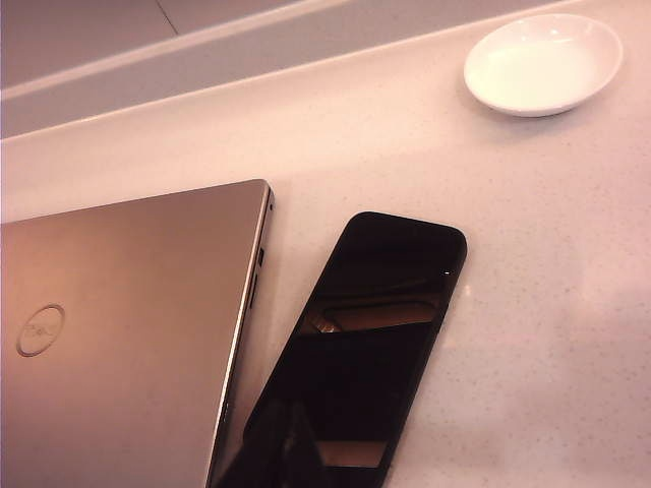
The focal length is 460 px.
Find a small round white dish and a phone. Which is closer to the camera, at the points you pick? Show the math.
Small round white dish: pixel (542, 62), depth ≈ 34.0 cm
Phone: pixel (357, 357), depth ≈ 25.4 cm
Compare the depths: 25.4 < 34.0
Answer: phone
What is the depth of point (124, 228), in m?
0.367
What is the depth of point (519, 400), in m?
0.227
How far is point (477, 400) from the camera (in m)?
0.234
